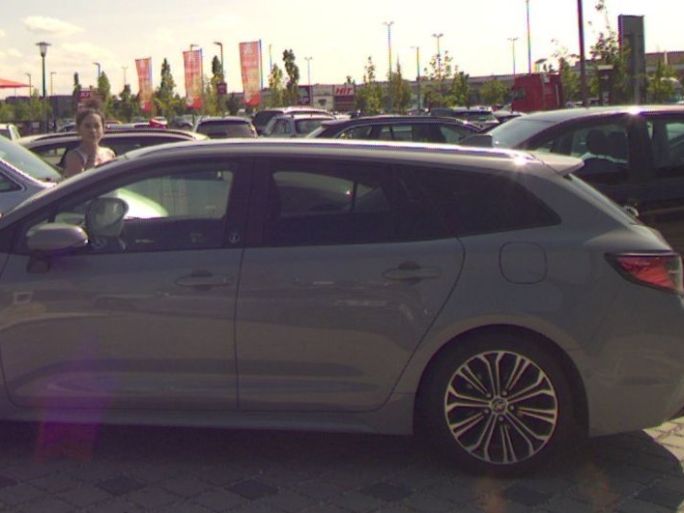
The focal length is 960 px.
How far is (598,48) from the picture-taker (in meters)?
45.5

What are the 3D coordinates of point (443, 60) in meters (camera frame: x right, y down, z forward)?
(5.08, -9.61, 50.57)

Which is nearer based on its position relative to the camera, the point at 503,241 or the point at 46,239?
the point at 46,239

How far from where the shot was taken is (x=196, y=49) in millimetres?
67363

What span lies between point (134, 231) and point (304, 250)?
1028mm

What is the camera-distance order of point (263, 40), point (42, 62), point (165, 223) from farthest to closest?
1. point (263, 40)
2. point (42, 62)
3. point (165, 223)

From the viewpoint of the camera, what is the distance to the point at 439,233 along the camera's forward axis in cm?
450

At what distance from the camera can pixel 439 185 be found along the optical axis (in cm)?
467

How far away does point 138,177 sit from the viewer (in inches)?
177

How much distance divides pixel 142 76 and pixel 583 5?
4323 centimetres

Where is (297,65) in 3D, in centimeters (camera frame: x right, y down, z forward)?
(-326, -1357, 7156)

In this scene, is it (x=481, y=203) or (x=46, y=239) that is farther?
(x=481, y=203)

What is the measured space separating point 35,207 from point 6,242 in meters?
0.23

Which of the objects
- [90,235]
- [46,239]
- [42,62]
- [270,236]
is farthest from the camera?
[42,62]

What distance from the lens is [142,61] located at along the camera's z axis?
73.3 meters

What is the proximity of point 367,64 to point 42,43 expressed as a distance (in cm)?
2421

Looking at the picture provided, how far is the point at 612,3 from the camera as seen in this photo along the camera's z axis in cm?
4495

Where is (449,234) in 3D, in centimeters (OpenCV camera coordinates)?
(46, -10, 452)

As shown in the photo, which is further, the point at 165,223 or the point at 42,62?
the point at 42,62

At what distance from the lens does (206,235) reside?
169 inches

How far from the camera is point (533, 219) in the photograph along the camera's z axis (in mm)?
4575

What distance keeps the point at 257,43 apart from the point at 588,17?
2774 cm

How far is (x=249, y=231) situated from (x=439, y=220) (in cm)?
89
